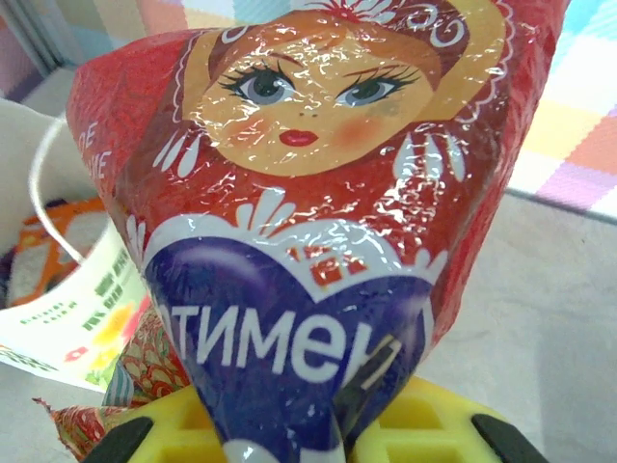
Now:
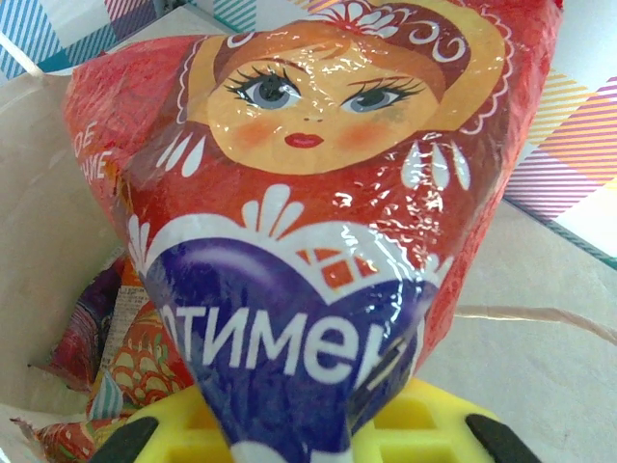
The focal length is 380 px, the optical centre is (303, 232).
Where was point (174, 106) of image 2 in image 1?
moved
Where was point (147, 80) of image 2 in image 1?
moved
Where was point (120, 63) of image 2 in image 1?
moved
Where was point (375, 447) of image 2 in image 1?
on the gripper
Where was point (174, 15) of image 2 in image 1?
[55, 77]
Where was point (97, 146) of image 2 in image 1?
moved
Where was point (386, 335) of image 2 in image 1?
moved
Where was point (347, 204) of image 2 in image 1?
moved
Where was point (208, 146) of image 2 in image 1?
moved
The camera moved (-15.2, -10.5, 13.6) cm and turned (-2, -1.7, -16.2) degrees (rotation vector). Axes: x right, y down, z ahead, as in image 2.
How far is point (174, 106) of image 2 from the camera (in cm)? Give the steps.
Same point in image 1: it moved, so can't triangulate
Depth by eye ≈ 8.1 cm
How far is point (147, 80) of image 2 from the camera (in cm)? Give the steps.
Same point in image 1: it moved, so can't triangulate
Depth by eye ≈ 8.9 cm
